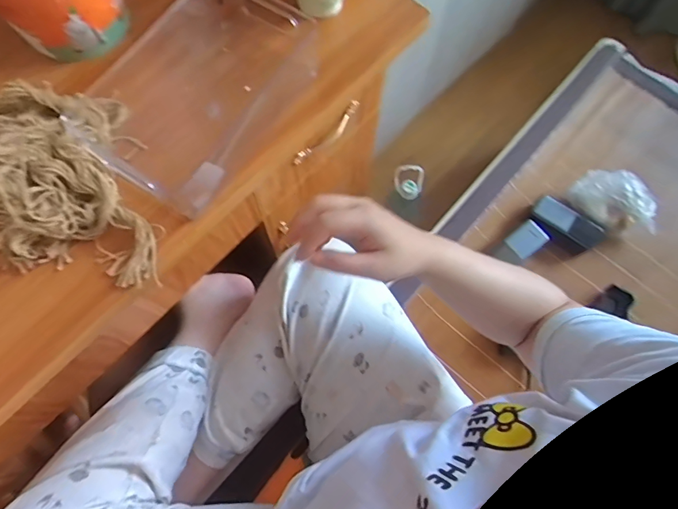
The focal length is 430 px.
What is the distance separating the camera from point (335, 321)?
0.59 meters

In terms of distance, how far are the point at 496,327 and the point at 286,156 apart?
0.36 metres

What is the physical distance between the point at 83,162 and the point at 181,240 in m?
0.14

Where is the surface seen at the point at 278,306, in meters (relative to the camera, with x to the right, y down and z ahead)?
(-0.086, 0.074, 0.614)

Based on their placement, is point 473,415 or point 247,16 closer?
point 473,415

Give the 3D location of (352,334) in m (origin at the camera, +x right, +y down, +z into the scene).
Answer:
(0.019, 0.110, 0.595)

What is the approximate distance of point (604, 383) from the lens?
13.44 inches

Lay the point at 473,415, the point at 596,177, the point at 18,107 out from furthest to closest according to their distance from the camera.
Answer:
the point at 596,177, the point at 18,107, the point at 473,415

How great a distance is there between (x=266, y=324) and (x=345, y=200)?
290 millimetres

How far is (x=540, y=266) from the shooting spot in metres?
0.81

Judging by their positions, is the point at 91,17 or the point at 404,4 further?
the point at 404,4

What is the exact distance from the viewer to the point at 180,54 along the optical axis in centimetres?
57.2

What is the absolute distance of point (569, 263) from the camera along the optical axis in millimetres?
810

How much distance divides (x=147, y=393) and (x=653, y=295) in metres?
0.87

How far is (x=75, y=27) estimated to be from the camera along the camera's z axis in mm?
497

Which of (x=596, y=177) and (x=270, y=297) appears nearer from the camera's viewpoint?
(x=270, y=297)

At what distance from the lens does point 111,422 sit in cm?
54.5

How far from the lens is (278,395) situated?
2.035ft

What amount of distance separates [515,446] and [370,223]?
0.21 meters

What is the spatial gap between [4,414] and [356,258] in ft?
1.36

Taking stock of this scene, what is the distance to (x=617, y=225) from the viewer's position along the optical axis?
2.604 ft

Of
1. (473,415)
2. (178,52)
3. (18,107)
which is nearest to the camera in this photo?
(473,415)

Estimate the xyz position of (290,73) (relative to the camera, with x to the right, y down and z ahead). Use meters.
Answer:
(-0.063, -0.233, 0.559)
